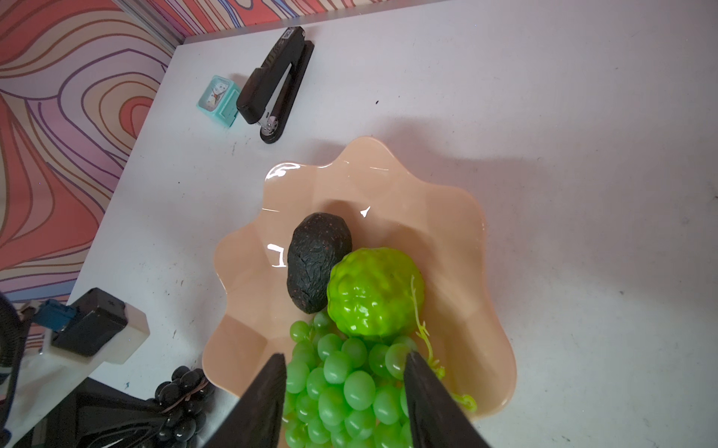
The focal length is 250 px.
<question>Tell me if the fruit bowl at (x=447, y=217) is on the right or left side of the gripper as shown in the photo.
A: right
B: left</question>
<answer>A</answer>
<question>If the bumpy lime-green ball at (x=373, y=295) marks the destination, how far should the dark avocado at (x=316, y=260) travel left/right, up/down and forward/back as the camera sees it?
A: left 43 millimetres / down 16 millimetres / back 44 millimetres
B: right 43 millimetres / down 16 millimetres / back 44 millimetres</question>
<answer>B</answer>
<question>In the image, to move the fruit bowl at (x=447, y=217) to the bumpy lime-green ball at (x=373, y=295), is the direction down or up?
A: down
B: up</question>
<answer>A</answer>
